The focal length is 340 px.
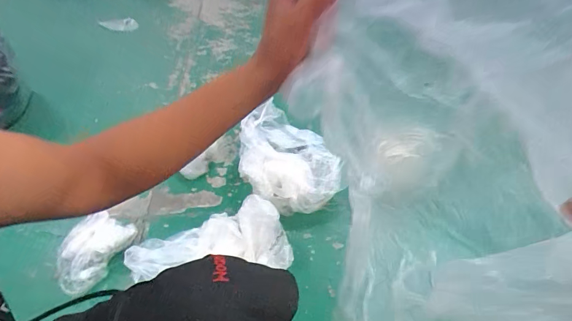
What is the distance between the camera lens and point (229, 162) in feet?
3.617

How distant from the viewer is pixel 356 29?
322mm

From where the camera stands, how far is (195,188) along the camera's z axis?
1021mm

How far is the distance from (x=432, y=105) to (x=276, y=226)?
1.495 ft

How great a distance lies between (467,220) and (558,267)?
0.415 m

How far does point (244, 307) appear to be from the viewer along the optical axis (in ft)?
1.118

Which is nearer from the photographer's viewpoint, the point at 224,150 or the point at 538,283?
the point at 538,283

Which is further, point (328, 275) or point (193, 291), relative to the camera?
point (328, 275)

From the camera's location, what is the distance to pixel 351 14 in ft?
0.980

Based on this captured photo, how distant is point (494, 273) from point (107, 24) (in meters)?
2.323

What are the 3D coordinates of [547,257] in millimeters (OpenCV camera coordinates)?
(192, 71, 252)

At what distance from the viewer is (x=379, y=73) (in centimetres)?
38.5

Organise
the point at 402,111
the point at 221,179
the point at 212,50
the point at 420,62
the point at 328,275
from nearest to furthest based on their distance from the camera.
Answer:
the point at 420,62 < the point at 402,111 < the point at 328,275 < the point at 221,179 < the point at 212,50

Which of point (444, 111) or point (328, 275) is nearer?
point (444, 111)

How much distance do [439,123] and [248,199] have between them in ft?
1.549

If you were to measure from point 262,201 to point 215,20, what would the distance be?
1669 mm

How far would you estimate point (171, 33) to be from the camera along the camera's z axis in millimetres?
1876

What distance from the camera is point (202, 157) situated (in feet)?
3.578

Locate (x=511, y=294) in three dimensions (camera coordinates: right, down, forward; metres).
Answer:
(0.168, 0.100, 0.256)

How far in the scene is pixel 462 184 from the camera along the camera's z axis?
2.023 ft

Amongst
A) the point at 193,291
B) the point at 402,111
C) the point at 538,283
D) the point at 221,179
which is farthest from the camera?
the point at 221,179

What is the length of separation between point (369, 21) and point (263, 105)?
796 millimetres

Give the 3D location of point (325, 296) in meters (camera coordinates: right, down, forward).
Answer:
(0.090, 0.310, 0.783)
